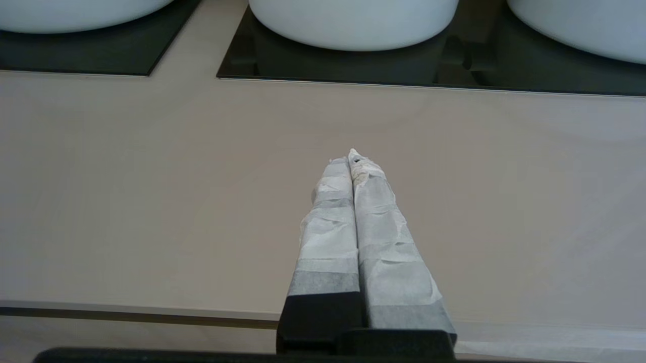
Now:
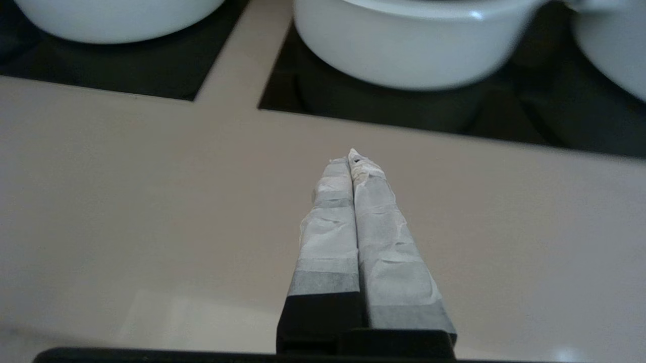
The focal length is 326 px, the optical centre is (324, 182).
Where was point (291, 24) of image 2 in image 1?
[247, 8]
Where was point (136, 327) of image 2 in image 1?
[84, 288]
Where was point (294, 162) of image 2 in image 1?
[257, 119]
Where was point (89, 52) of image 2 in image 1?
[35, 42]
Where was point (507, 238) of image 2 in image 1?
[477, 165]
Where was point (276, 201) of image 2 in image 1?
[241, 154]
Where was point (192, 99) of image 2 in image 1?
[148, 74]
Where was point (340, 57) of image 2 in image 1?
[296, 26]
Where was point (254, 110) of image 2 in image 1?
[214, 79]
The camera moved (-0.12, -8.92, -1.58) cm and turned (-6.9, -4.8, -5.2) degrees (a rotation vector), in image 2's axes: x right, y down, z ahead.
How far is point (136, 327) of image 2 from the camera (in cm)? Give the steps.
Same point in image 1: (84, 288)
Lens distortion: small
Corrected for the turn = (84, 288) rotated by (6.9, 4.8, 5.2) degrees = (123, 223)
Parallax in y = 223 - 327 = -104 px
Pixels from centre = 223 - 182 = 41 px
Depth = (focal length * move down - pixels from centre * move ahead) / parallax = (326 * (-8.92) - 41 * (-1.58)) / (-104) = (-2907.92 - (-64.78)) / (-104) = -2843.14 / (-104) = 27.3 cm
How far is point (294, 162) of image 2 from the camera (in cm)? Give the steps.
Same point in image 1: (257, 119)
Lens distortion: small
Corrected for the turn = (257, 119) rotated by (6.9, 4.8, 5.2) degrees = (291, 73)
Parallax in y = 73 - 162 = -89 px
Pixels from centre = 73 - 182 = -109 px
Depth = (focal length * move down - pixels from centre * move ahead) / parallax = (326 * (-8.92) - (-109) * (-1.58)) / (-89) = (-2907.92 - 172.22) / (-89) = -3080.14 / (-89) = 34.6 cm
